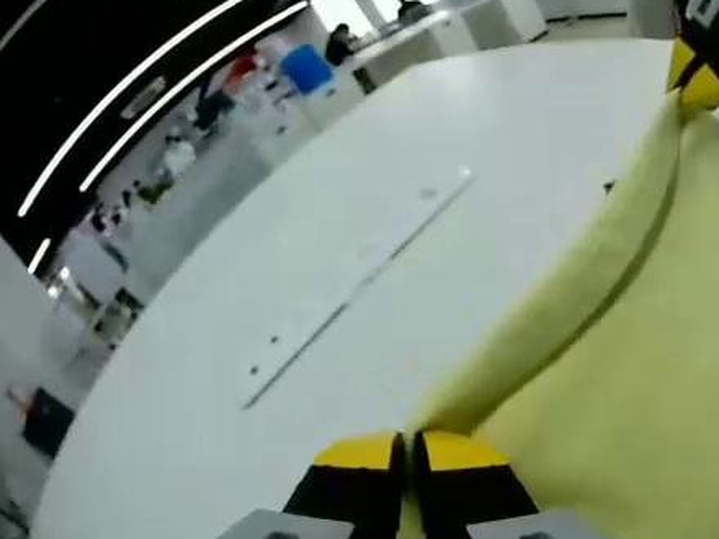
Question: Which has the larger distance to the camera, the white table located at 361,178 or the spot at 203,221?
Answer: It would be the spot at 203,221.

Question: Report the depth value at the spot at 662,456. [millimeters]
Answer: Roughly 80 mm from the viewpoint.

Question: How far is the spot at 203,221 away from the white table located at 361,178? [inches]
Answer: It comes to 21.7 in.

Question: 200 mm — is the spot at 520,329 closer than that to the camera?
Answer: yes

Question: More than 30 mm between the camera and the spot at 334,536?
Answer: yes

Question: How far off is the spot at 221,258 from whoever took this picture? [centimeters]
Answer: About 59.0 cm.

